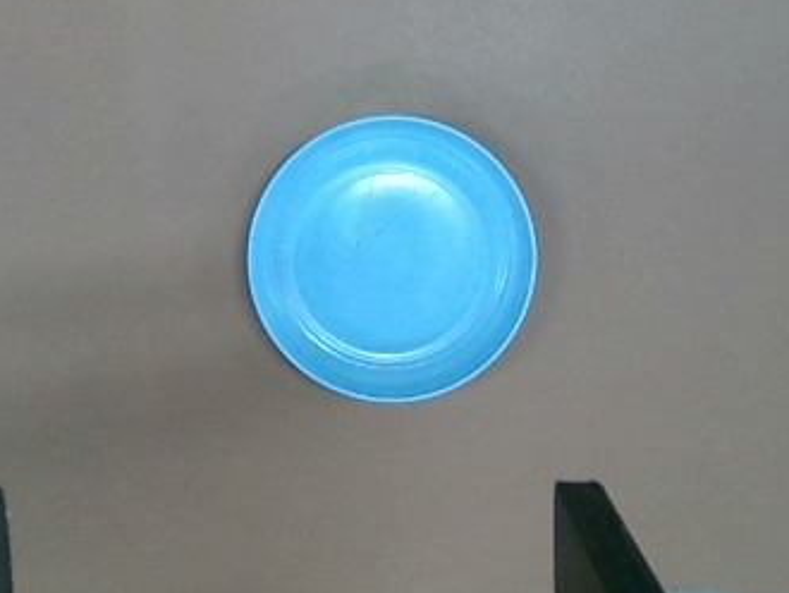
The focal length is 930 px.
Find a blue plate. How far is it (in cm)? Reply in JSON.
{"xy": [390, 257], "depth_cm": 65.2}
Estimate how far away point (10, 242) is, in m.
0.654
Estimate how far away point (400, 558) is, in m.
0.665
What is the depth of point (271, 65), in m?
0.649
